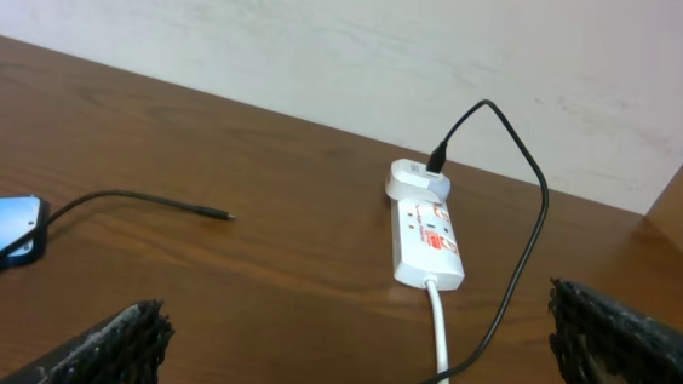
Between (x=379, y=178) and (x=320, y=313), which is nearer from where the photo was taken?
(x=320, y=313)

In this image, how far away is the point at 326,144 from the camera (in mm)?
557

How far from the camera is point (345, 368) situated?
0.272m

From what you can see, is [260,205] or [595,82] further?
[595,82]

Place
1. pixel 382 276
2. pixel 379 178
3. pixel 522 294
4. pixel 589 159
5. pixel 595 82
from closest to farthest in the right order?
pixel 382 276, pixel 522 294, pixel 379 178, pixel 595 82, pixel 589 159

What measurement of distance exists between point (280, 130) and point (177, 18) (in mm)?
211

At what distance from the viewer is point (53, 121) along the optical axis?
0.427 metres

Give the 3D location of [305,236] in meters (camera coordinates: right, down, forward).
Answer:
(-0.034, 0.043, 0.377)

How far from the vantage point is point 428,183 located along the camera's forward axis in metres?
0.432

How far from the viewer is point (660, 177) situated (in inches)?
24.93

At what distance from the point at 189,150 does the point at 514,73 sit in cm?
45.6

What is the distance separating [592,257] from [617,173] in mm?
226

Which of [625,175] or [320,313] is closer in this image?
[320,313]

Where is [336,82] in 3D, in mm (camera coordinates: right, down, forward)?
(-8, -162, 580)

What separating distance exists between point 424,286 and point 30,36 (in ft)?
2.124

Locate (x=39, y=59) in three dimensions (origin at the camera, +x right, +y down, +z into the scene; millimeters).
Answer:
(-417, -182, 539)

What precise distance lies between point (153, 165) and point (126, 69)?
268mm

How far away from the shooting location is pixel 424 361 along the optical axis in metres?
0.293

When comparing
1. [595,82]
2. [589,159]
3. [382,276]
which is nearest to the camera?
[382,276]

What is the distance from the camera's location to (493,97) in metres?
0.580

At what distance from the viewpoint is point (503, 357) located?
315mm

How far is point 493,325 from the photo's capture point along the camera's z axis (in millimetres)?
338

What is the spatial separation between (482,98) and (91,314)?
0.541 metres
